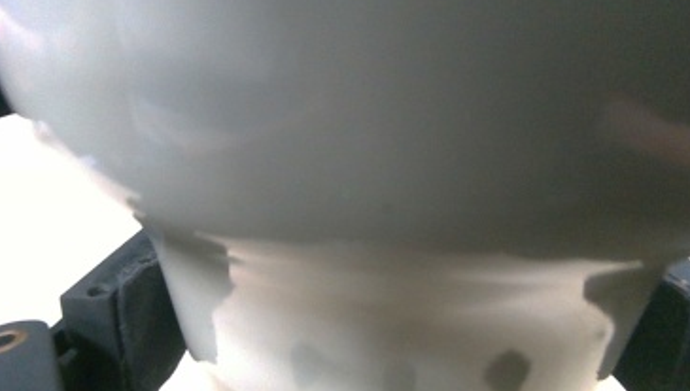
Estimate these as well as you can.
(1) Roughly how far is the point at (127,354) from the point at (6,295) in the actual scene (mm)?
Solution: approx. 223 millimetres
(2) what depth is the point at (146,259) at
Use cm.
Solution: approx. 7.3 centimetres
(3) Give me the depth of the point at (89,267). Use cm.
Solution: approx. 24.6 centimetres
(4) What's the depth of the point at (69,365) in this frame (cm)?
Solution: approx. 6.3 centimetres
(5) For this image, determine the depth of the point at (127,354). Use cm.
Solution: approx. 6.8 centimetres
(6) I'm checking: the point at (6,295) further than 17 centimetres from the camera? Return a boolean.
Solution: true
